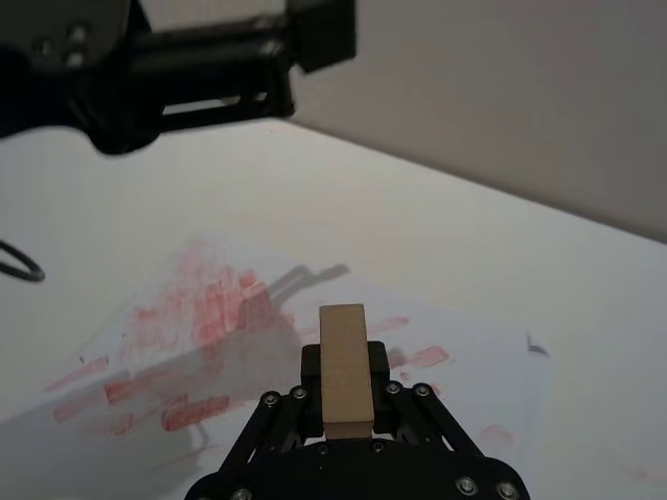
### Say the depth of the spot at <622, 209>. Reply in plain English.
From the viewpoint of this photo, the spot at <622, 209> is 12.7 in away.

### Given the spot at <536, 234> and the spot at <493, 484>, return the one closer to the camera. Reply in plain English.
Of the spot at <493, 484> and the spot at <536, 234>, the one nearer the lens is the spot at <493, 484>.

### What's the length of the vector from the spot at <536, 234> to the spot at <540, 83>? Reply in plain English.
The distance from the spot at <536, 234> to the spot at <540, 83> is 4.6 in.

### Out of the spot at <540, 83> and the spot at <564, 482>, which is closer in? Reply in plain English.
For the spot at <540, 83> versus the spot at <564, 482>, closer to the camera is the spot at <564, 482>.

